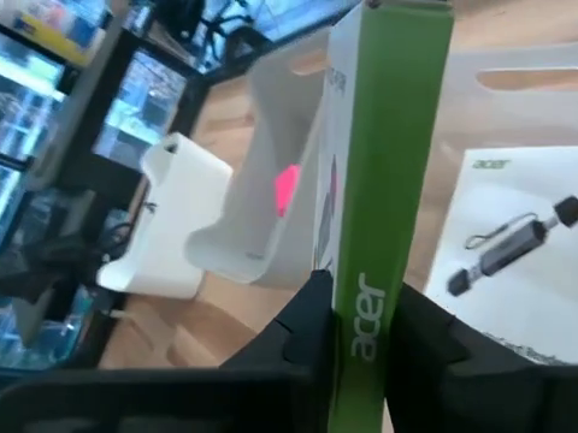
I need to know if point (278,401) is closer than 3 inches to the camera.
yes
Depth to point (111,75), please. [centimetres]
about 93.3 centimetres
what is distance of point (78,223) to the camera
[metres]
about 0.917 metres
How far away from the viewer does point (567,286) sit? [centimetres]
about 18.2 centimetres
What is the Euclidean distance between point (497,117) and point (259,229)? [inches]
about 9.3 inches
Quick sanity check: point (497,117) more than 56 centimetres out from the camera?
no
